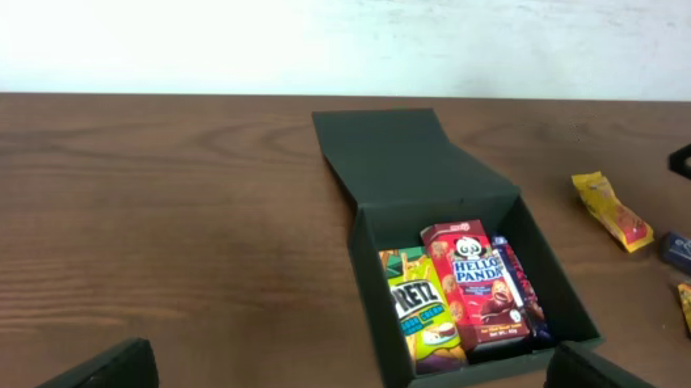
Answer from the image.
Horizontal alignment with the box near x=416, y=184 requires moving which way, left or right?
Right.

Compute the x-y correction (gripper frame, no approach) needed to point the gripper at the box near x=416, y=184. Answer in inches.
3.1 inches to the right; 4.7 inches down.

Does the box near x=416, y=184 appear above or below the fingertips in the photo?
Above.

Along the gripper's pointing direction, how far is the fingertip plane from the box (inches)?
15.5 inches.

